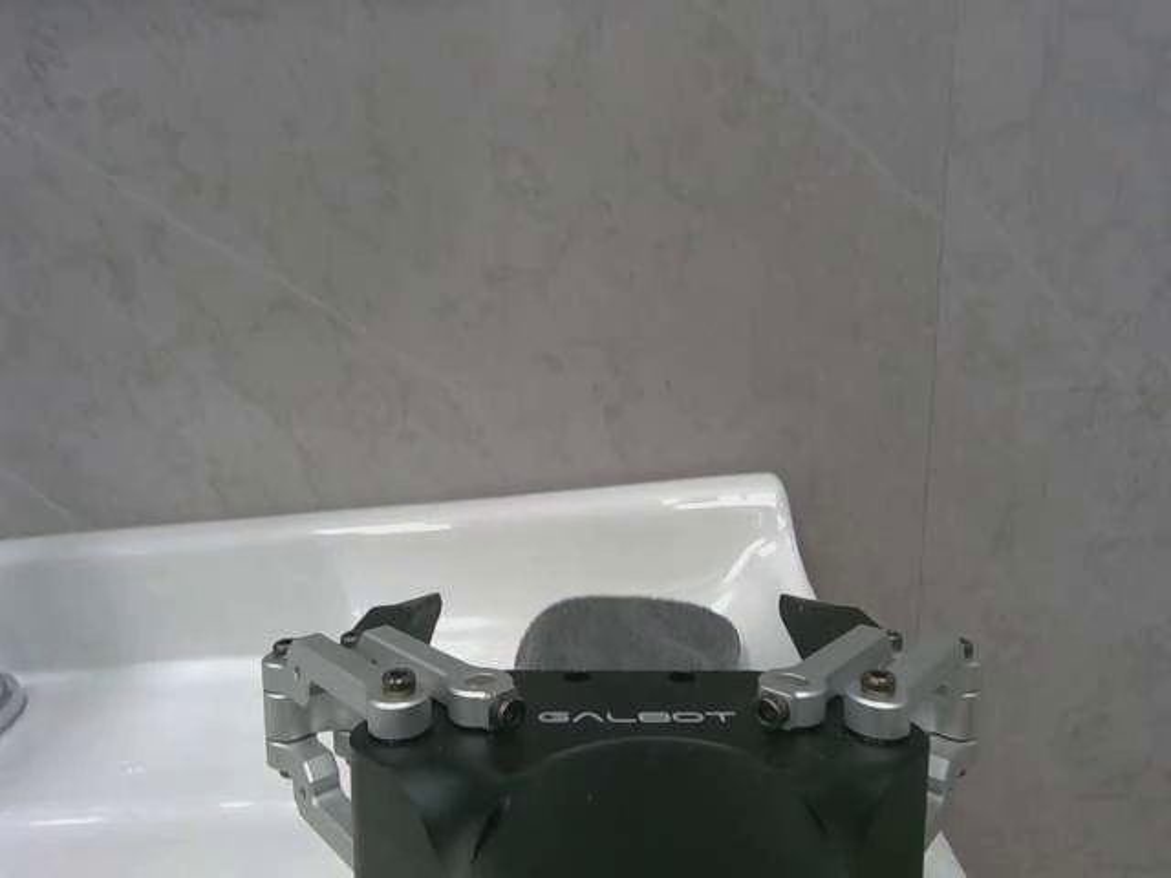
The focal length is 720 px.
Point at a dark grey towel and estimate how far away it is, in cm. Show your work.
Location: (626, 633)
Edge pixels: (524, 632), (738, 632)
Span in pixels = 738 - 524 = 214 px
Real span: about 8.5 cm
Depth = focal length * real span / span in pixels = 720 * 8.5 / 214 = 28.6 cm
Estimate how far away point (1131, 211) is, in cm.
30.3
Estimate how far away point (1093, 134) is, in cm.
29.3
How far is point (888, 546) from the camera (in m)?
0.360
